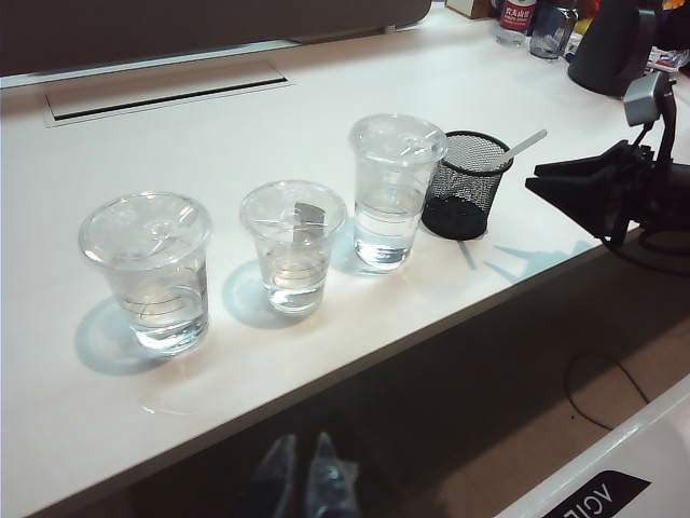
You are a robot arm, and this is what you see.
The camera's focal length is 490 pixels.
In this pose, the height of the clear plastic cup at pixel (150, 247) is 5.0 inches.
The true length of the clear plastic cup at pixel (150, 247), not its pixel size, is 5.4 inches.
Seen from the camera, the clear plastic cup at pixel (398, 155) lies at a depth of 17.6 inches.
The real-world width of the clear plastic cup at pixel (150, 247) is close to 3.4 inches.
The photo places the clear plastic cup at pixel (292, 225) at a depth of 17.0 inches.
